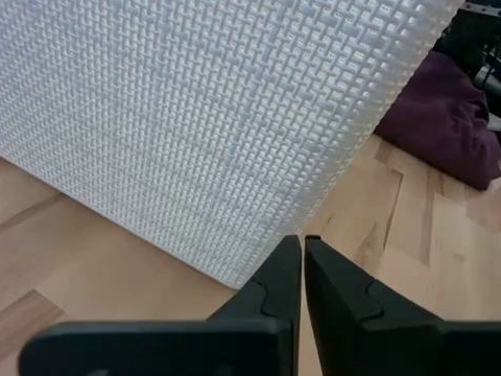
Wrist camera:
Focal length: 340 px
The maroon cloth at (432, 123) is how far from the camera? I need it in centimeters.
Answer: 45.8
If the gripper were to line up with the maroon cloth, would it shift left or right?
Answer: right
